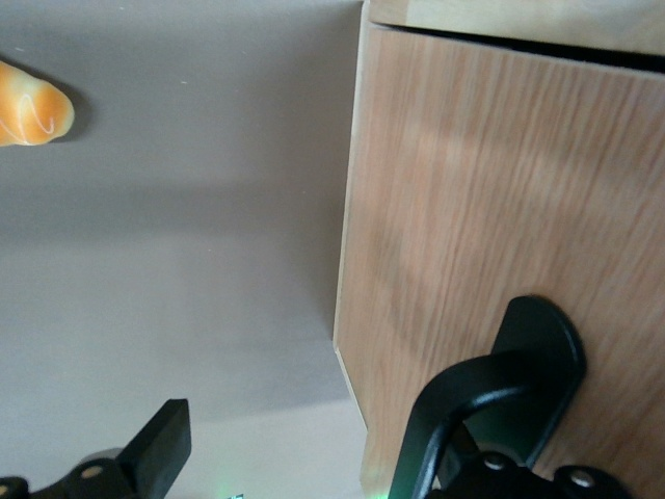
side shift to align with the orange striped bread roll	174 mm to the left
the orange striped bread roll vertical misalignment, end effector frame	126 mm up
